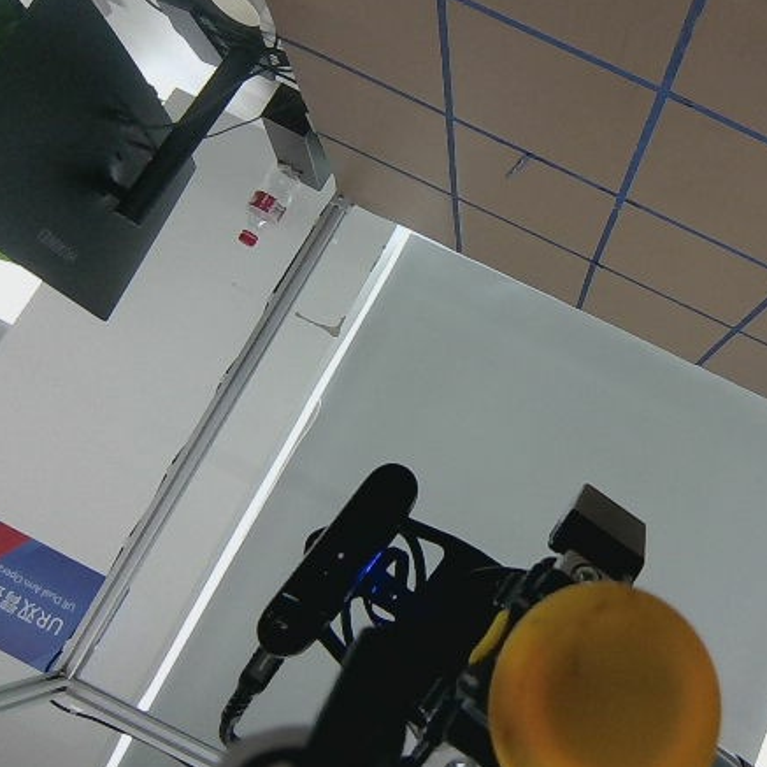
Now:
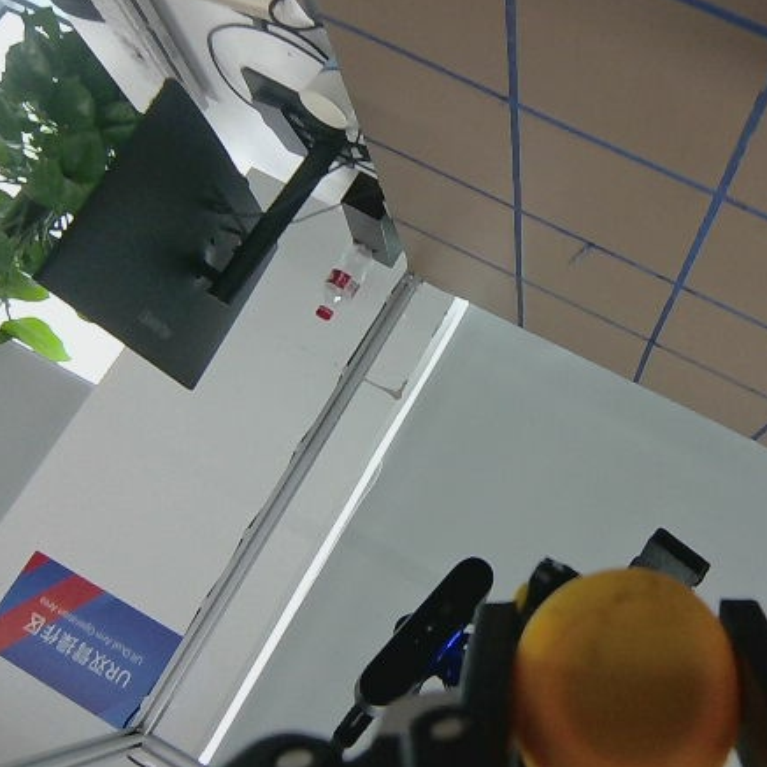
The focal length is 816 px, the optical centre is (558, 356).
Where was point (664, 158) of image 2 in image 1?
[604, 49]
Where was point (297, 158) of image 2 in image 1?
[211, 68]
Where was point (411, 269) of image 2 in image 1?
[340, 190]
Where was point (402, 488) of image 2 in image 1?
[343, 427]
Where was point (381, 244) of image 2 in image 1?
[308, 165]
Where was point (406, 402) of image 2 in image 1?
[344, 339]
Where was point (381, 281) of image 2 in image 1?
[309, 205]
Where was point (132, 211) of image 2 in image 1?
[22, 118]
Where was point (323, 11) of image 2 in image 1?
out of view
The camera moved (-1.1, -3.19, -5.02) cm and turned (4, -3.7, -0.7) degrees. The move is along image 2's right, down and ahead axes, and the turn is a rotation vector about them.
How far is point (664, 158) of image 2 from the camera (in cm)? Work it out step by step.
Match in image 1: (604, 49)
Lens distortion: small
With the camera's turn undone = (604, 49) rotated by (-4, 3.7, 0.7) degrees = (659, 112)
Disparity in y = 112 - 158 = -46 px
Pixels from centre = 112 - 356 = -244 px
Depth = (focal length × move down - pixels from centre × move ahead) / disparity = (816 × (-3.19) - (-244) × (-5.02)) / (-46) = (-2603.04 - 1224.88) / (-46) = -3827.92 / (-46) = 83.2 cm
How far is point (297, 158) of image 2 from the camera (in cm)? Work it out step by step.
Match in image 1: (211, 68)
Lens distortion: small
With the camera's turn undone = (211, 68) rotated by (-4, 3.7, 0.7) degrees = (281, 133)
Disparity in y = 133 - 158 = -25 px
Pixels from centre = 133 - 356 = -223 px
Depth = (focal length × move down - pixels from centre × move ahead) / disparity = (816 × (-3.19) - (-223) × (-5.02)) / (-25) = (-2603.04 - 1119.46) / (-25) = -3722.5 / (-25) = 148.9 cm
